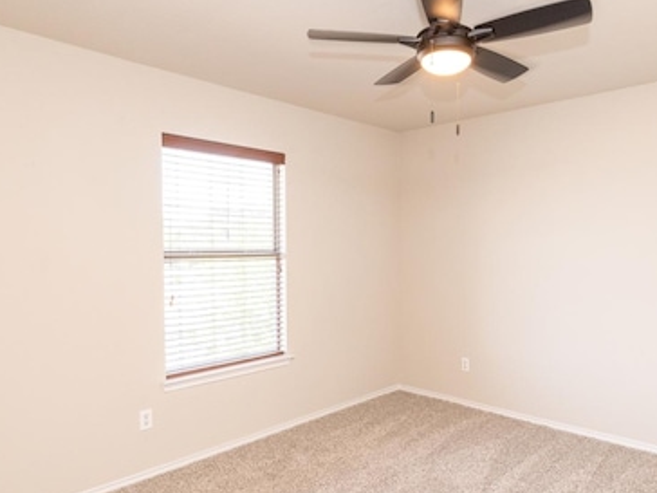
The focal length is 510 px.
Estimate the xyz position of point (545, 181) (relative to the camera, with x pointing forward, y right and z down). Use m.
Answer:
(3.74, 1.68, -0.50)

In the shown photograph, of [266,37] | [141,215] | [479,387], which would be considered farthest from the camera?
[479,387]

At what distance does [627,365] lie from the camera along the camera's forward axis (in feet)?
10.7

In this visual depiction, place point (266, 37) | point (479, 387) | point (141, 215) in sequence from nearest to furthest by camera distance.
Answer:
point (266, 37)
point (141, 215)
point (479, 387)

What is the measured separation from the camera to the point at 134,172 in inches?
126

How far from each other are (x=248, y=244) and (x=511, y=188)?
2.10 m

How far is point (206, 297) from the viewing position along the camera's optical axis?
11.7 feet

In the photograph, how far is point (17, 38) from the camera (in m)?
2.81

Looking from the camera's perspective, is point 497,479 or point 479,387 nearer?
point 497,479

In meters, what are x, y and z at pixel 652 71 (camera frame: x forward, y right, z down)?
(2.95, 2.01, -1.08)

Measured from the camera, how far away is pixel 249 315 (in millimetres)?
3812

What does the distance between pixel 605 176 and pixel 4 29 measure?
3628 millimetres

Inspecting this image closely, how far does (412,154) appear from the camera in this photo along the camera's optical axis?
4730mm

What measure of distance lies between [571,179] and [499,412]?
1.97 m

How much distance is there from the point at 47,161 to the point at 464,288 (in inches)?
122

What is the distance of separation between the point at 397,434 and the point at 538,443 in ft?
3.31

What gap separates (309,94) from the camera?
12.2ft

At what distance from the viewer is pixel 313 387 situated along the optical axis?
412 centimetres

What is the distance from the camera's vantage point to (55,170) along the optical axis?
2918mm

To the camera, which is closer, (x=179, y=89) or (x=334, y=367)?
(x=179, y=89)

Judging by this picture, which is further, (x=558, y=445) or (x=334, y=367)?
(x=334, y=367)

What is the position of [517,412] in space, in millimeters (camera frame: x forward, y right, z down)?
(3906, 1545, 1357)

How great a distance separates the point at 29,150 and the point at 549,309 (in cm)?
346
